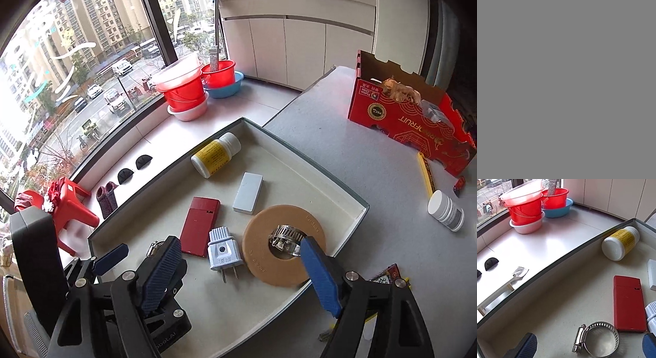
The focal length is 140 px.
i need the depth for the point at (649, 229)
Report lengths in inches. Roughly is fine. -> 8 inches
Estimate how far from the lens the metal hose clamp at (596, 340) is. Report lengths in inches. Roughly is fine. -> 5 inches
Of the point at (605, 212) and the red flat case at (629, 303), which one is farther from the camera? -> the point at (605, 212)
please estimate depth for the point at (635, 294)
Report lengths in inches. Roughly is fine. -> 6 inches
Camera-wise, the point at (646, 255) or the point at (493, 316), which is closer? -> the point at (493, 316)
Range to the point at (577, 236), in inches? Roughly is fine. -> 46 inches
